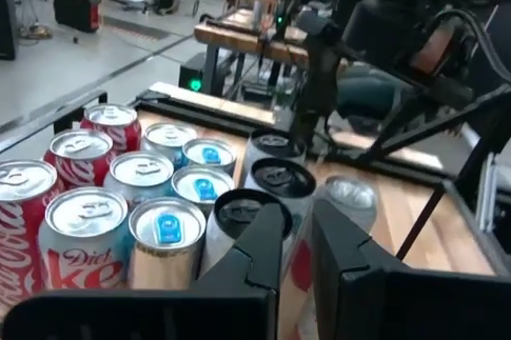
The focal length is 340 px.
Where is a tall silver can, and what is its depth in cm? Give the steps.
Pixel: (168, 222)
Edge pixels: (134, 243), (200, 243)
Span in the image = 200 - 134 = 66 px
Actual span ≈ 4.2 cm
Depth = focal length · actual span / span in the image = 340 · 4.2 / 66 = 21.6 cm
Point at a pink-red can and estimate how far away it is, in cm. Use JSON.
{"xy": [18, 185], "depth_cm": 25.3}
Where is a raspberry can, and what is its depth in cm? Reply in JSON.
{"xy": [81, 153], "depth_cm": 30.4}
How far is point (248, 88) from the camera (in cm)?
281.0
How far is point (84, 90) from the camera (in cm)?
285.0
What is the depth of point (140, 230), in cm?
22.7
